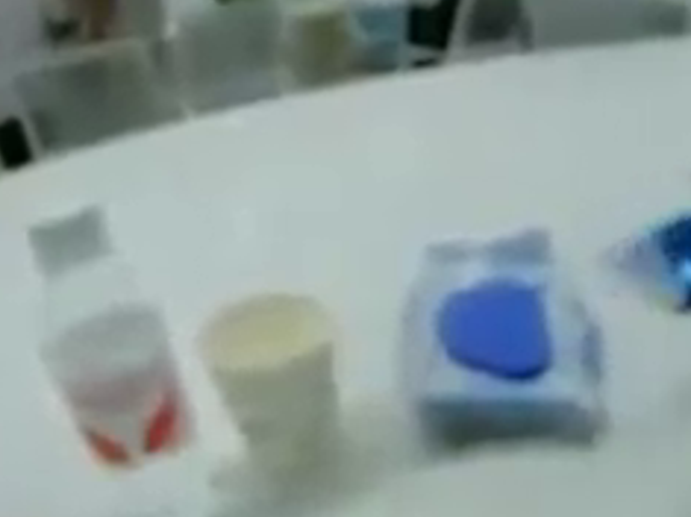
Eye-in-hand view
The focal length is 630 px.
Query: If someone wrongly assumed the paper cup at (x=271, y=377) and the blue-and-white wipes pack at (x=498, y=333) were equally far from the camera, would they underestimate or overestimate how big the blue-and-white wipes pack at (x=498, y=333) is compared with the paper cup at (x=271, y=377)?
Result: underestimate
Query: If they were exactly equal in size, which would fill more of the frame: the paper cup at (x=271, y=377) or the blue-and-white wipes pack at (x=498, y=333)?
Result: the paper cup
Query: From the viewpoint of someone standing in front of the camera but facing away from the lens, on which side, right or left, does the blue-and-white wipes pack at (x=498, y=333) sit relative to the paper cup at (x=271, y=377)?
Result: right
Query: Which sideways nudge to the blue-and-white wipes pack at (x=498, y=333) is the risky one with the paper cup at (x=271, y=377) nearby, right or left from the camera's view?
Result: left
